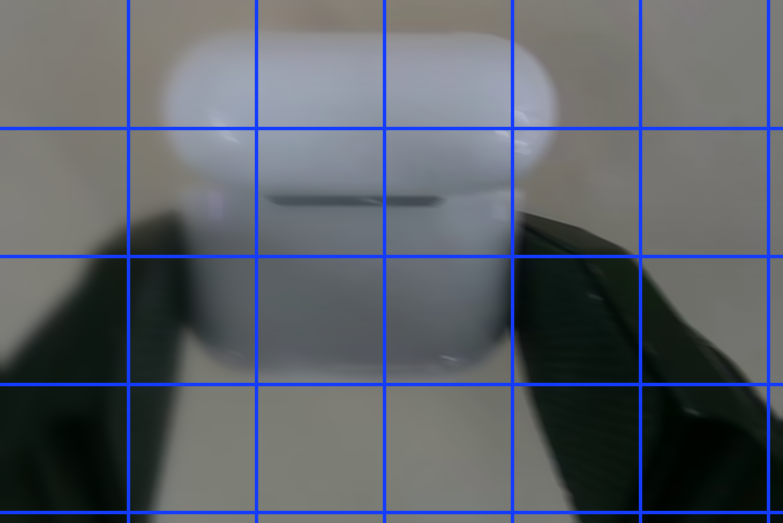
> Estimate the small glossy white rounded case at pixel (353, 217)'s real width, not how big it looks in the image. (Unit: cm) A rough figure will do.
5
